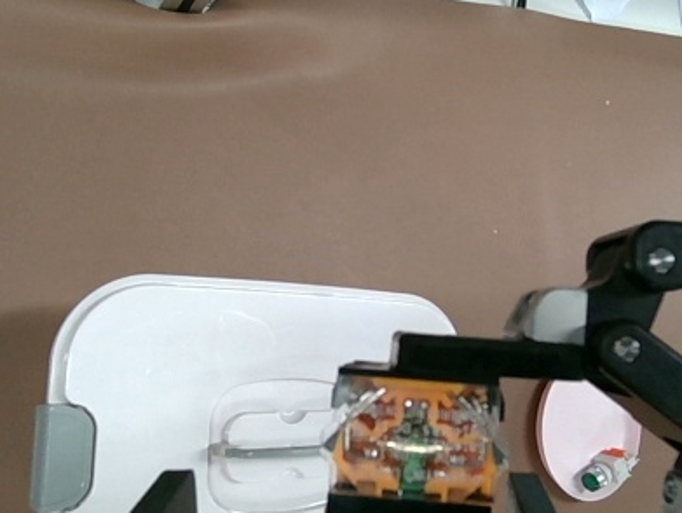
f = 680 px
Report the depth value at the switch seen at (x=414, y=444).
About 147 millimeters
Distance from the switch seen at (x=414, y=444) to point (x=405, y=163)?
About 641 millimeters
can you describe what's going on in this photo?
a brown surface takes up most of the view, with a white plastic lid or container with a grey clip at the lower left. black gripper parts reach in from the right and bottom, with a clear-cased orange and green component in front of them. off to the right there's a round pink plate with a small part with a green end on it.
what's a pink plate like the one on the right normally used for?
serving or holding food
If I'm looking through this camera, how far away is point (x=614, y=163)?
About 937 millimeters
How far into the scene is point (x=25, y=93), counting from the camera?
About 592 millimeters
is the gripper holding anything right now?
yes, it looks like it's holding a clear-cased block with orange and green parts inside.
